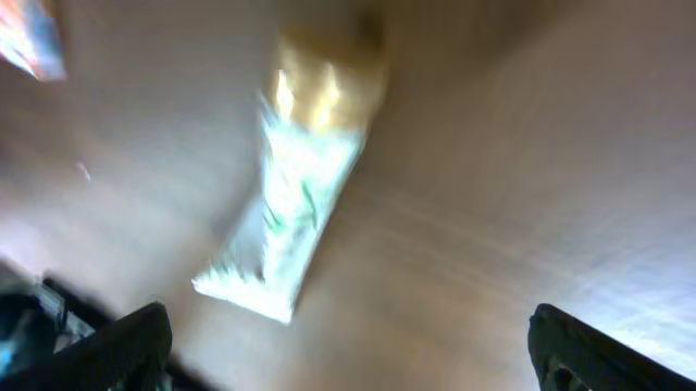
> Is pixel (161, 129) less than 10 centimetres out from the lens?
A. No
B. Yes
A
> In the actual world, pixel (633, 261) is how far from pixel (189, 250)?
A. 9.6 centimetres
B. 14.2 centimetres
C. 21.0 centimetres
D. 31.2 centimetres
D
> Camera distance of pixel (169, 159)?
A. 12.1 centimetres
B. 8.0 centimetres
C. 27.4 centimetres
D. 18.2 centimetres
C
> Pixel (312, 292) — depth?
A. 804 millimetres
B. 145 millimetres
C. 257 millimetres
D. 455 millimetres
C
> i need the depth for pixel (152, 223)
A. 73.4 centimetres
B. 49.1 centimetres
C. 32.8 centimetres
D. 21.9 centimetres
C
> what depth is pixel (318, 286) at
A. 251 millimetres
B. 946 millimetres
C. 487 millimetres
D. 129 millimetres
A
